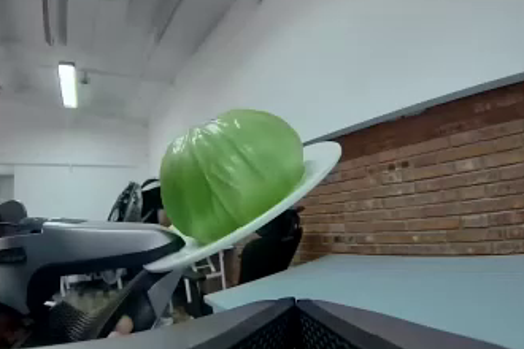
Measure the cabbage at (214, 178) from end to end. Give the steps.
Real span ≈ 8.0 cm
Edge pixels: (166, 209), (292, 130)
Span in pixels = √((292 − 166)² + (209 − 130)²) = 149 px
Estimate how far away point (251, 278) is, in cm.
111.5
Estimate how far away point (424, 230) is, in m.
0.991
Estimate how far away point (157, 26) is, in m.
2.154
